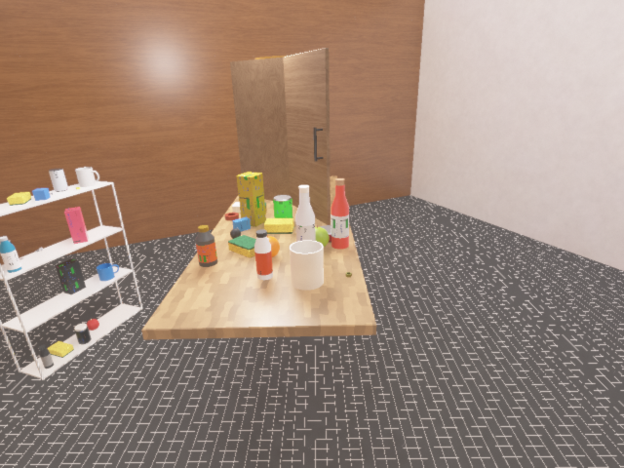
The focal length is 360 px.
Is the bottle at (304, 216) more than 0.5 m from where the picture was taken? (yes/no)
Yes.
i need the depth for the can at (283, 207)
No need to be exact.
Approximately 1.4 m.
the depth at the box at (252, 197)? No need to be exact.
1.4 m, roughly.
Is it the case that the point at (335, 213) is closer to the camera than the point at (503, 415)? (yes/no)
Yes.
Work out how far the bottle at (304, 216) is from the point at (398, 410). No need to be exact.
I'd say 1.1 m.
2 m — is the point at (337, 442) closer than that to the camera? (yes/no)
Yes.
